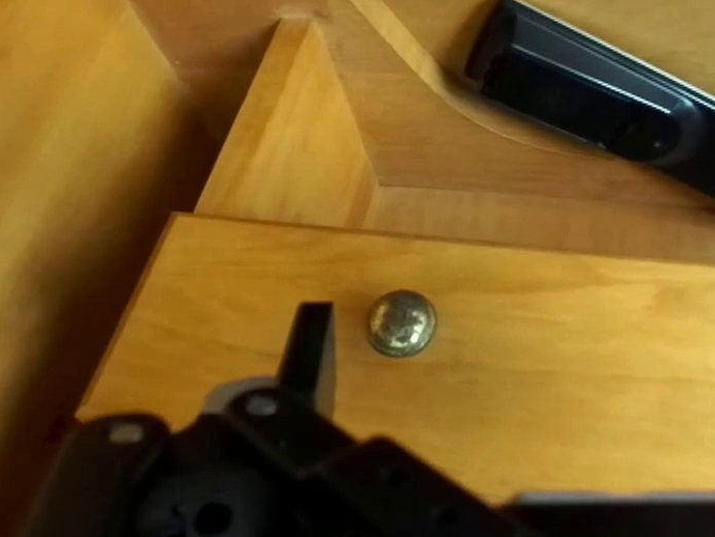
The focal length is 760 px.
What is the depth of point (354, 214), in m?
0.440
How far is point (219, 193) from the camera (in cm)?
31.8
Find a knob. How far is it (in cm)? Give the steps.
Pixel: (401, 324)
Edges: (368, 323), (435, 323)
Apparent span = 435 − 368 = 67 px
Actual span ≈ 2.0 cm
Distance = focal length × actual span / apparent span = 760 × 2.0 / 67 = 22.7 cm
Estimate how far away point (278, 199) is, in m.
0.347
